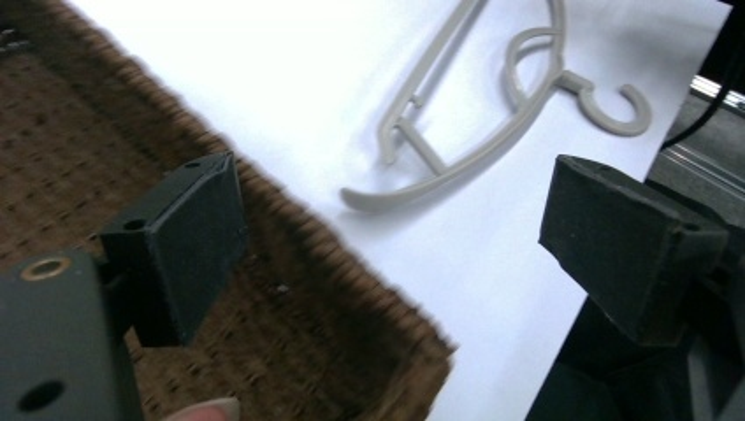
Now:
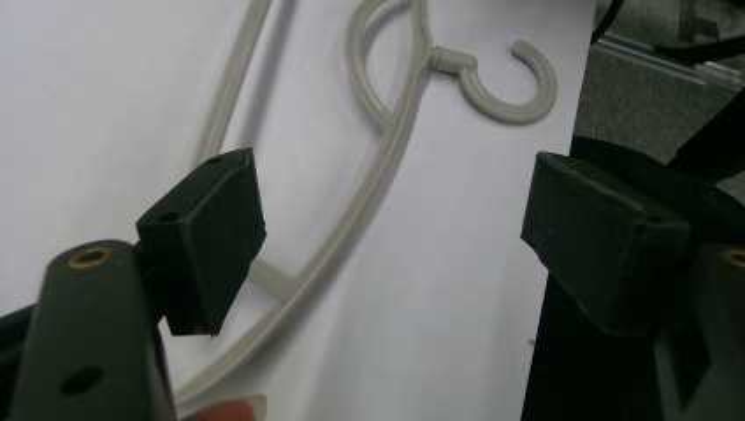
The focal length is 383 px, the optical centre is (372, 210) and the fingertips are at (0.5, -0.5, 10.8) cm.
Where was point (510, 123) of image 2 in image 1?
[609, 132]
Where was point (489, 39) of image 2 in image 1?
[605, 78]
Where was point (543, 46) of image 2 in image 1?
[646, 91]
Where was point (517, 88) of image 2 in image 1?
[620, 112]
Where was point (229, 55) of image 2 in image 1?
[425, 43]
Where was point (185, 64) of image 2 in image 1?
[396, 41]
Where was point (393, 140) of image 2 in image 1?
[523, 118]
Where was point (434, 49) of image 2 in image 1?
[565, 72]
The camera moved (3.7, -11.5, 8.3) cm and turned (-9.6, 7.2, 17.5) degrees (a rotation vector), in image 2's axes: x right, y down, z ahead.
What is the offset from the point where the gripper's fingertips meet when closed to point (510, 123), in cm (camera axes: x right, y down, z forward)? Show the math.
Same point in image 1: (609, 132)
Lens distortion: small
Corrected for the turn = (609, 132) rotated by (9.6, -7.2, -17.5) degrees = (517, 8)
Parallax in y = 8 − 123 = -115 px
Pixels from centre = 8 − 210 = -202 px
Depth = (focal length × move down − pixels from centre × move ahead) / parallax = (383 × (-11.5) − (-202) × 8.3) / (-115) = (-4404.5 − (-1676.6)) / (-115) = -2727.9 / (-115) = 23.7 cm
Right of the camera = (x − centre x) × depth / focal length = (510 − 372) × 23.7 / 383 = 8.5 cm
Down from the camera = (y − centre y) × depth / focal length = (123 − 210) × 23.7 / 383 = -5.4 cm
Offset = (right, down, depth) − fingertips = (8.5, -5.4, 23.7) − (0.5, -0.5, 10.8) = (8.0, -4.9, 12.9) cm
Would the fingertips close on that exact spot? no
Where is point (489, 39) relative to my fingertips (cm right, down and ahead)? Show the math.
Same point in image 1: (605, 78)
Lens distortion: small
Corrected for the turn = (605, 78) rotated by (9.6, -7.2, -17.5) degrees = (501, -48)
Parallax in y = -48 − 39 = -87 px
Pixels from centre = -48 − 210 = -258 px
Depth = (focal length × move down − pixels from centre × move ahead) / parallax = (383 × (-11.5) − (-258) × 8.3) / (-87) = (-4404.5 − (-2141.4)) / (-87) = -2263.1 / (-87) = 26.0 cm
Right of the camera ≈ 8.0 cm
Down from the camera ≈ -11.8 cm
Offset = (right, down, depth) − fingertips = (8.0, -11.8, 26.0) − (0.5, -0.5, 10.8) = (7.5, -11.3, 15.2) cm
Would the fingertips close on that exact spot? no
